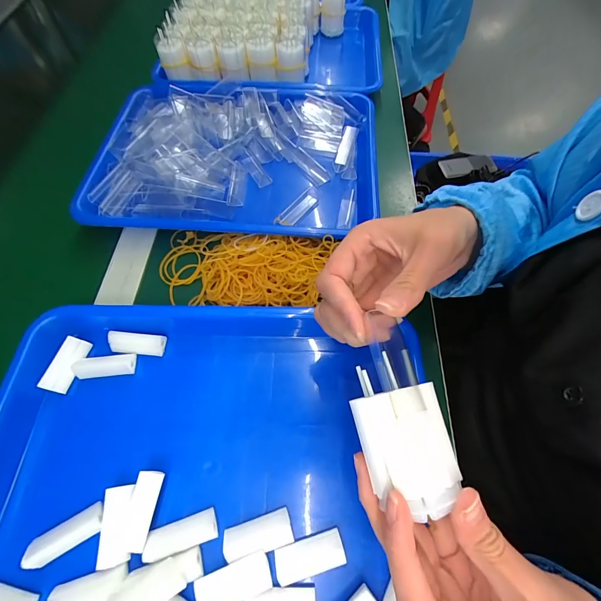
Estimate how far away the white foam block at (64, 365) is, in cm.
26.6
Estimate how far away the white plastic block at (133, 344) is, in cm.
27.7
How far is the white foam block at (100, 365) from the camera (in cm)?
26.7
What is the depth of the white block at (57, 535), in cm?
21.2
